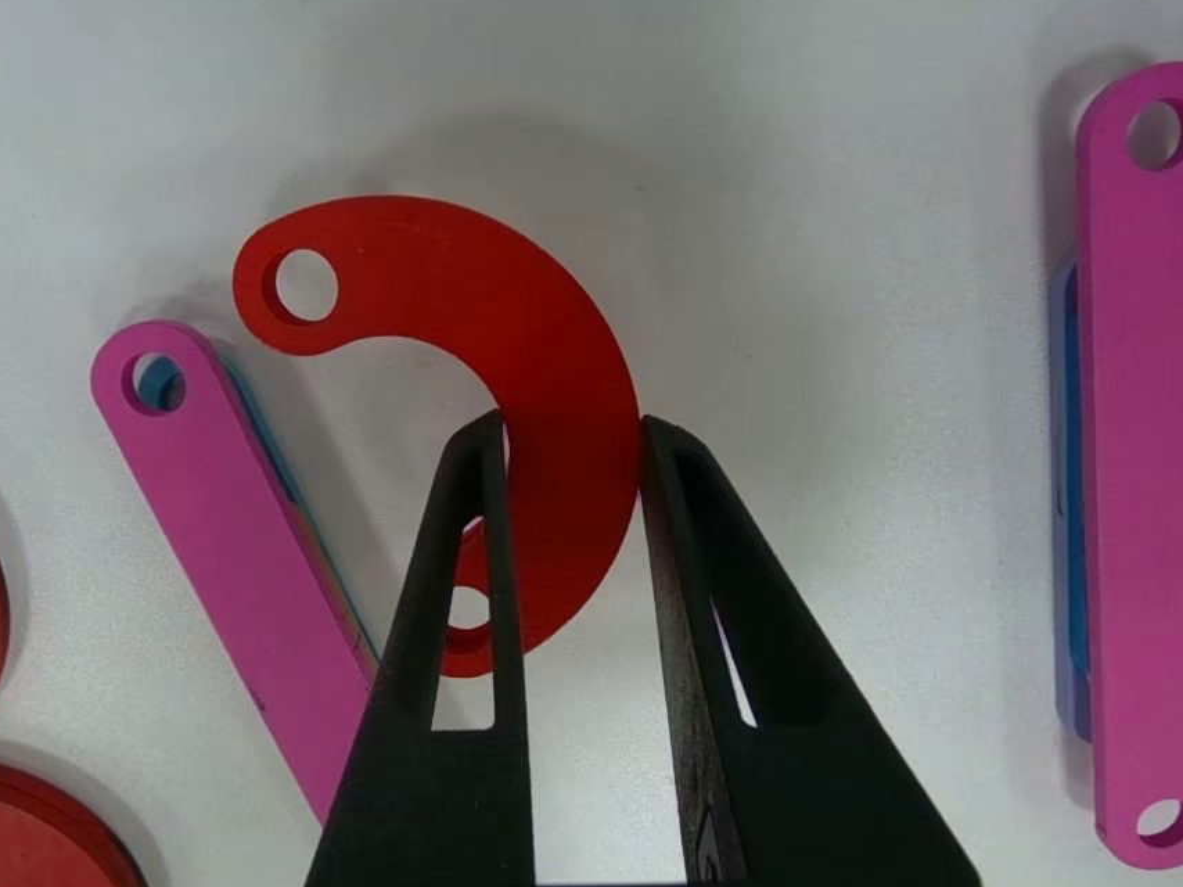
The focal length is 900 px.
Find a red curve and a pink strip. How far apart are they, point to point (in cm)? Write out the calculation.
Red curve: pixel (521, 409), depth ~ 12.7 cm
Pink strip: pixel (241, 545), depth ~ 14.1 cm
Difference in the image plane ~ 4.8 cm
Depth difference = 14.1 - 12.7 = 1.4 cm
Straight-line distance = sqrt(difference in the image plane**2 + depth difference**2) = sqrt(4.8**2 + 1.4**2) = 5.0 cm
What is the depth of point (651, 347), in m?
0.142
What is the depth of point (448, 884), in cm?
6.7
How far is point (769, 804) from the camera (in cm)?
7.2
